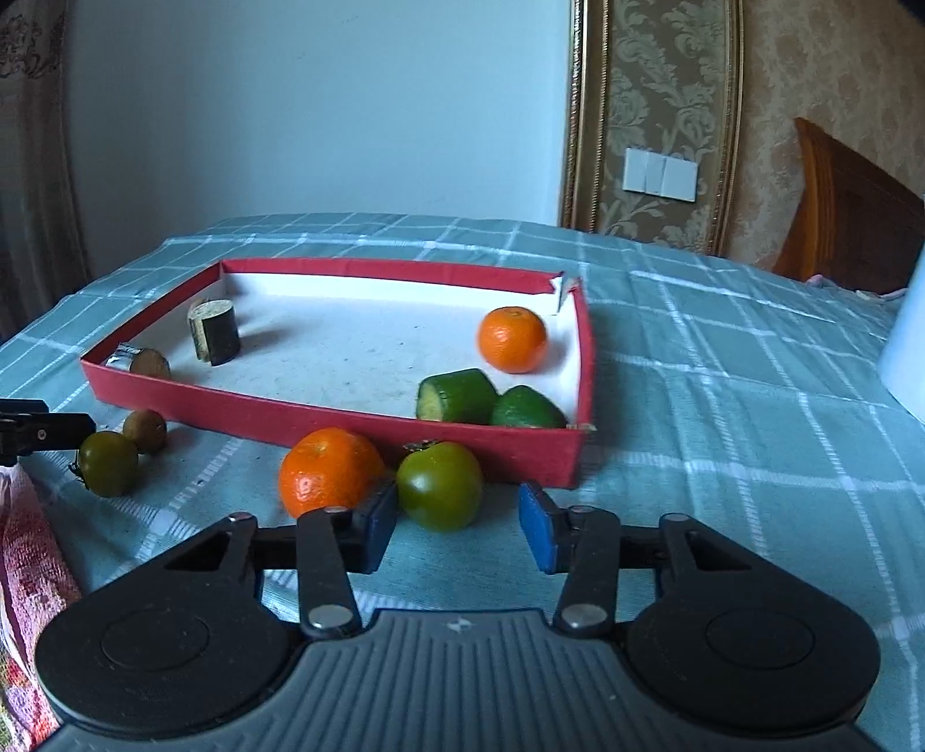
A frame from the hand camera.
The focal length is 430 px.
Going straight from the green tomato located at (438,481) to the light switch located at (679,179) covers 88.8 centimetres.
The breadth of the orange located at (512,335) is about 4.2 centimetres.
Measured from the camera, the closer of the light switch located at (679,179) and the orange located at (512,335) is the orange.
